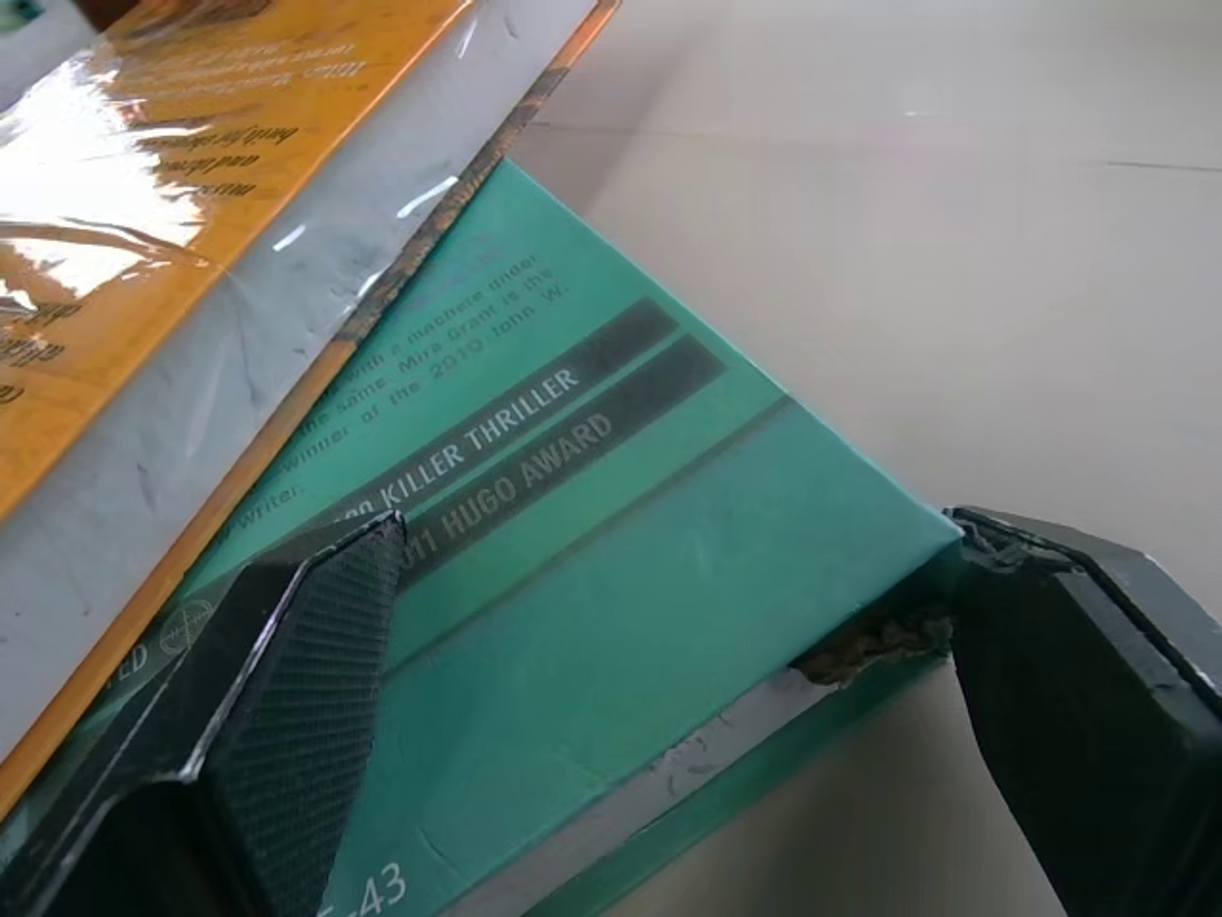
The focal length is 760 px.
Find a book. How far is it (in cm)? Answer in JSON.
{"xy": [638, 526], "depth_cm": 9.8}
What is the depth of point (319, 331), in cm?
13.4
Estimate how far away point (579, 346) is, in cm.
12.1
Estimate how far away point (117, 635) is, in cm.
10.4
